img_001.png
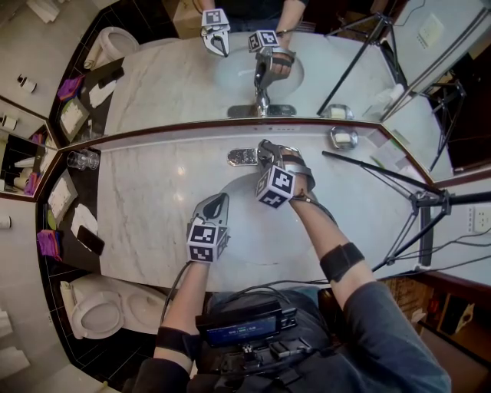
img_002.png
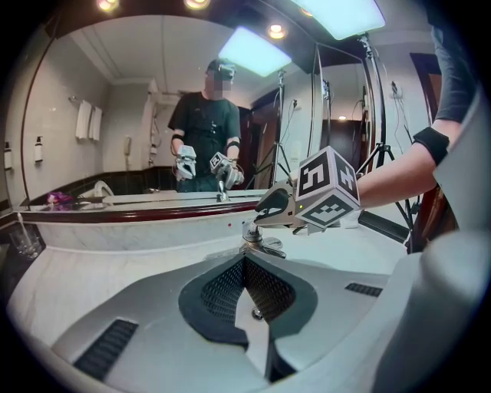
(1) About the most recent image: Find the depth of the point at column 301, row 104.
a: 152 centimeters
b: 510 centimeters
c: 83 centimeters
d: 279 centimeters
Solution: c: 83 centimeters
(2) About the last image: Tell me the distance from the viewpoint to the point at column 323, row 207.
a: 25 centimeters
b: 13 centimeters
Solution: b: 13 centimeters
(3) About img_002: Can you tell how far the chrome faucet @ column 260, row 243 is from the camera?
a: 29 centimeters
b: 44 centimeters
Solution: a: 29 centimeters
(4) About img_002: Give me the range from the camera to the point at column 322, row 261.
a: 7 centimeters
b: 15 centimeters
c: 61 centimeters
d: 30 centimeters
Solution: d: 30 centimeters
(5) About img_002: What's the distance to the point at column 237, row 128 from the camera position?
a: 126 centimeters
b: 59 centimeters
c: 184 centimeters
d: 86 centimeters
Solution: d: 86 centimeters
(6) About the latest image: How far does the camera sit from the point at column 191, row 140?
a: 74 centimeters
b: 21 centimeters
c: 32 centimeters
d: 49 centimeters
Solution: a: 74 centimeters
